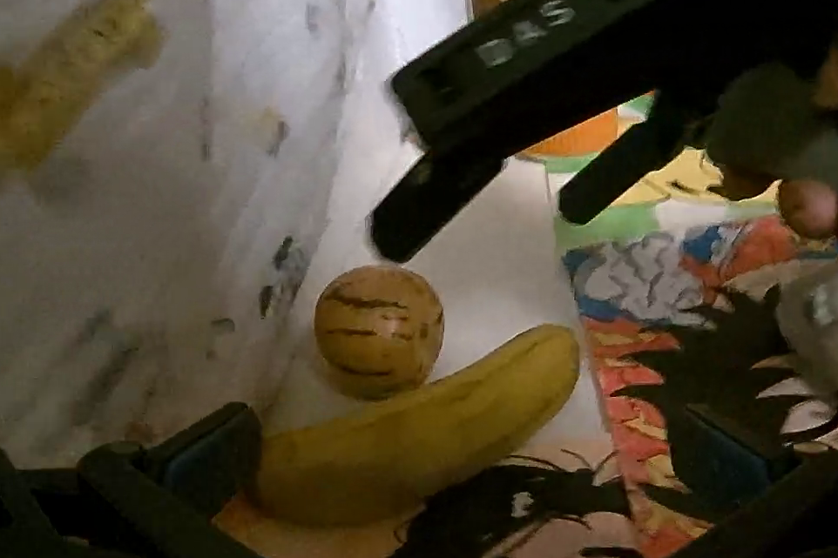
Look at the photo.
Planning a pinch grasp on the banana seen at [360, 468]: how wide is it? 1.3 in
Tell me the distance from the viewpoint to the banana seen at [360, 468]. 7.3 in
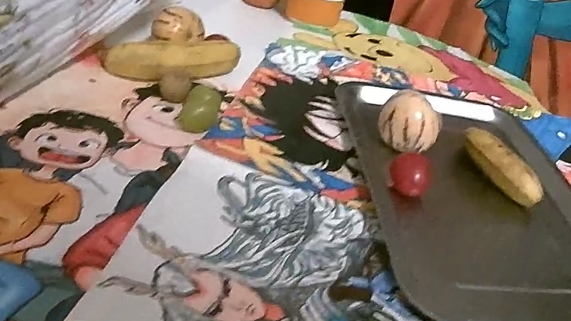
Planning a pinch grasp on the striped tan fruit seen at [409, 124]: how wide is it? 1.9 in
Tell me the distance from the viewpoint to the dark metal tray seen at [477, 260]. 10.9 in
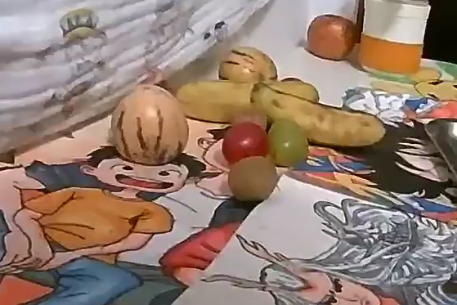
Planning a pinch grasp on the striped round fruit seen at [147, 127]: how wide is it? 1.9 in
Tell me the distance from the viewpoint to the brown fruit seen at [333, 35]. 29.5 in
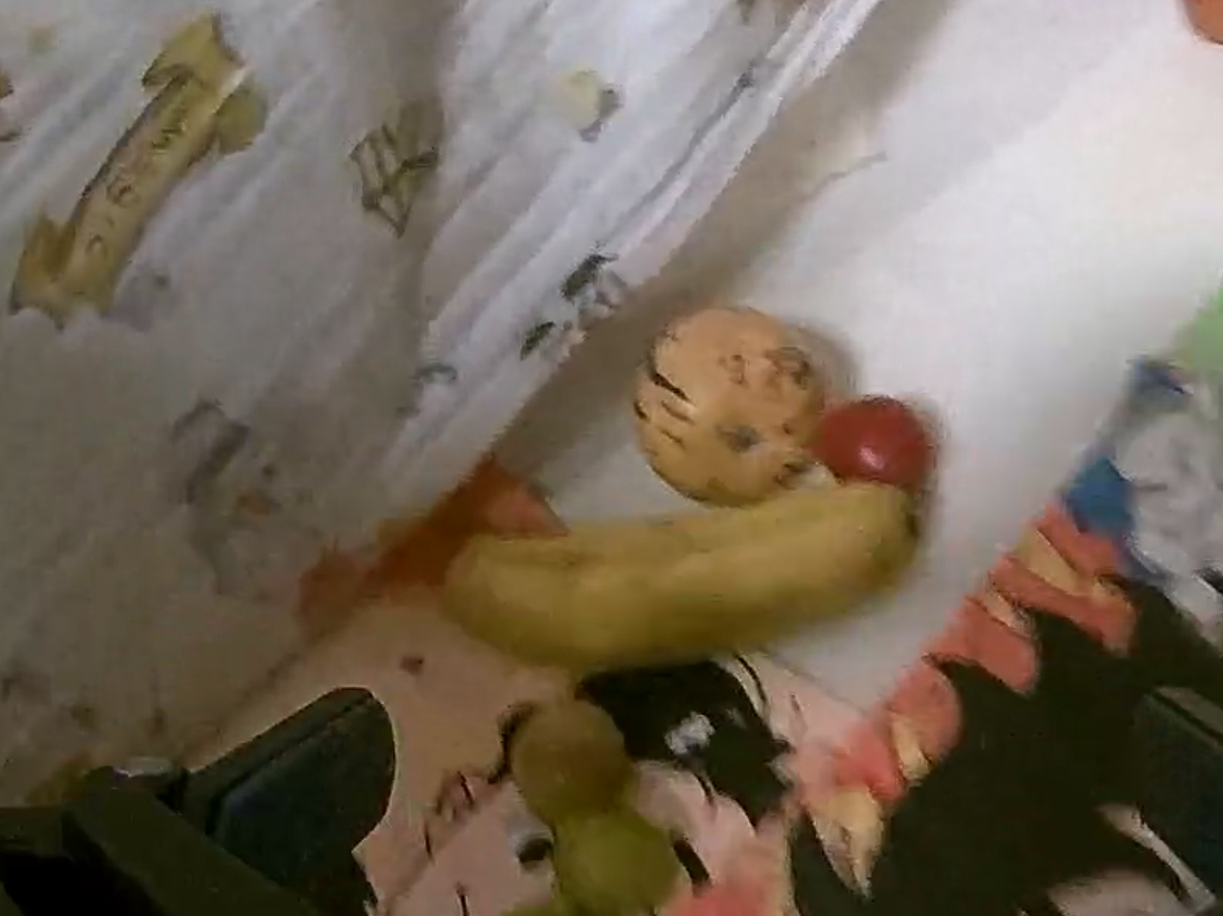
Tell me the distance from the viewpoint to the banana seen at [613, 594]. 10.7 in
